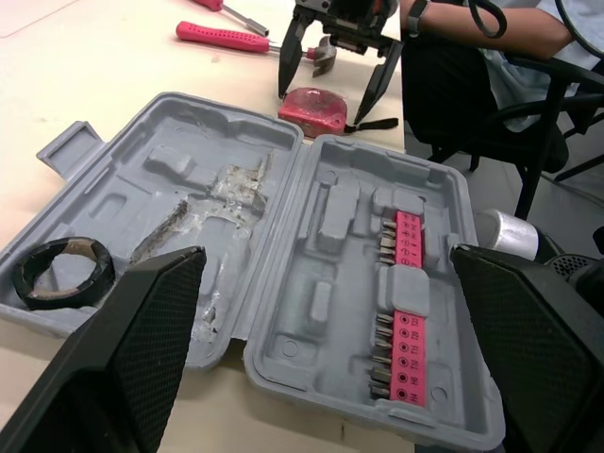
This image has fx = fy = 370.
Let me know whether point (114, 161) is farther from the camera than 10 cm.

Yes.

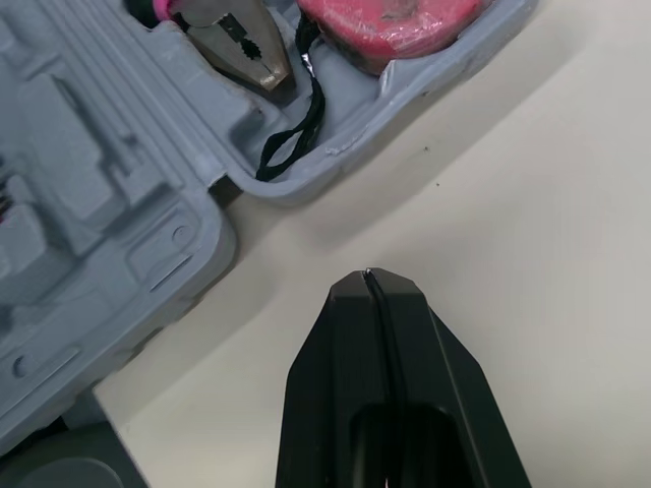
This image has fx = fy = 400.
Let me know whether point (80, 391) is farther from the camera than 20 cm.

No.

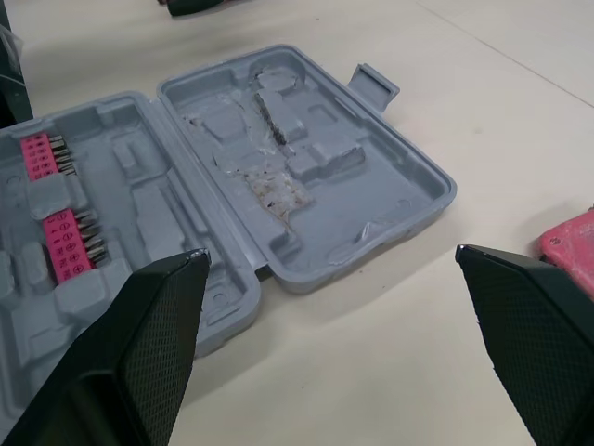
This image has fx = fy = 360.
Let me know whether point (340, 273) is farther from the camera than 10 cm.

Yes.

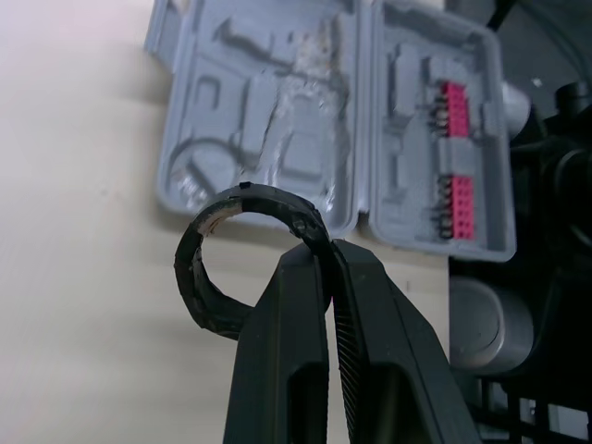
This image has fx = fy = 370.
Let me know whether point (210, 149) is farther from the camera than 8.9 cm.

Yes.

